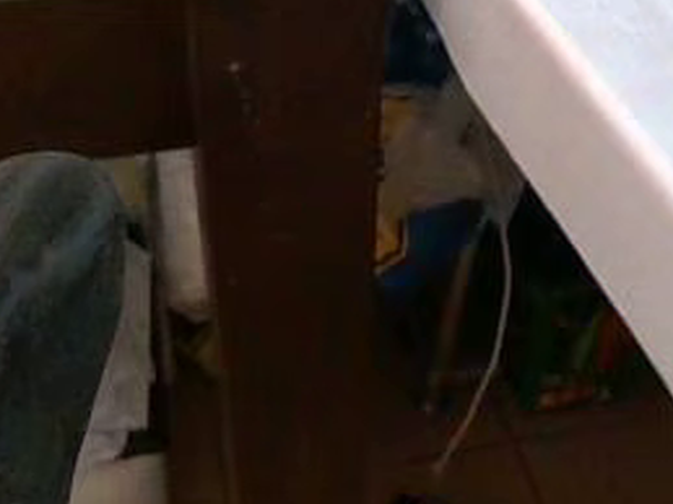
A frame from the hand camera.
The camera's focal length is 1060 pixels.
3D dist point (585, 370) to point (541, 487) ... 12.1 cm
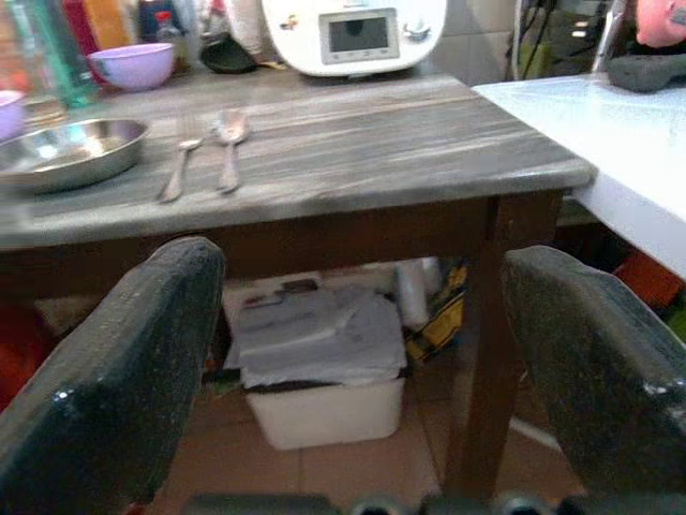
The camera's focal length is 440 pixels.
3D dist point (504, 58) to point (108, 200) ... 92.6 cm
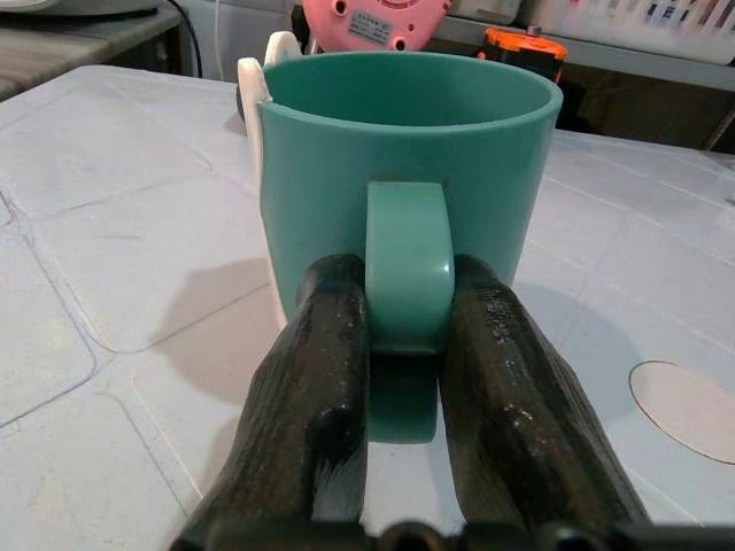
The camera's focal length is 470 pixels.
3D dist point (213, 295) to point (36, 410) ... 7.2 cm
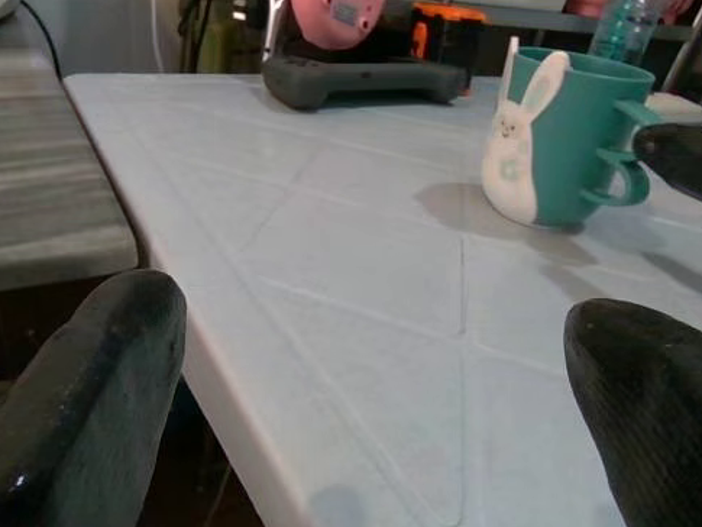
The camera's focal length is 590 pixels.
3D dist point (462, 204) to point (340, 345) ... 18.0 cm
